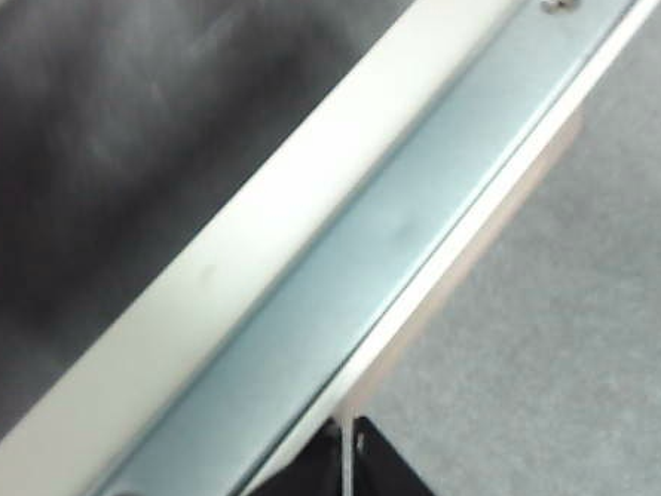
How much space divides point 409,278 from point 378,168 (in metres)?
0.020

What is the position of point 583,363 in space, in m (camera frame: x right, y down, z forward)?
(0.094, 0.043, 0.248)

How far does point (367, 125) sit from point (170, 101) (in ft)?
0.532

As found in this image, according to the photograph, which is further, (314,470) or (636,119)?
(636,119)

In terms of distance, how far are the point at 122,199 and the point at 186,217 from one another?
2.4 cm

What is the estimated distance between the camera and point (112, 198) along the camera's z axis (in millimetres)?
254

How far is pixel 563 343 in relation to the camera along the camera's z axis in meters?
0.248

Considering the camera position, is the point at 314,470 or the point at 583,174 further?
the point at 583,174

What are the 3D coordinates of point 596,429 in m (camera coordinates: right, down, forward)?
(0.097, 0.067, 0.243)

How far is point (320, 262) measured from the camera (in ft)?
0.345

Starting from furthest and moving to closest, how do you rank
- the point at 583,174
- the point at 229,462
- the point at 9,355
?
the point at 583,174 > the point at 9,355 > the point at 229,462

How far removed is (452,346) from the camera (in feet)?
0.783

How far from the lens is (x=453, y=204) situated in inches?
4.19

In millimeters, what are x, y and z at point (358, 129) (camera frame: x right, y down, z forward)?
(5, -20, 114)

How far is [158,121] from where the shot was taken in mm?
258

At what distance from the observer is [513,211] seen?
25.5cm

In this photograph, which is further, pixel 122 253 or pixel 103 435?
pixel 122 253

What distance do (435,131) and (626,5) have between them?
0.133 feet

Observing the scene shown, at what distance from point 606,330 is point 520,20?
0.167m

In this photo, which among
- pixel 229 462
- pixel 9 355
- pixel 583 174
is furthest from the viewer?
pixel 583 174

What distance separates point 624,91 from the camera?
10.85 inches

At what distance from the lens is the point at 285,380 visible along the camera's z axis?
0.322 ft
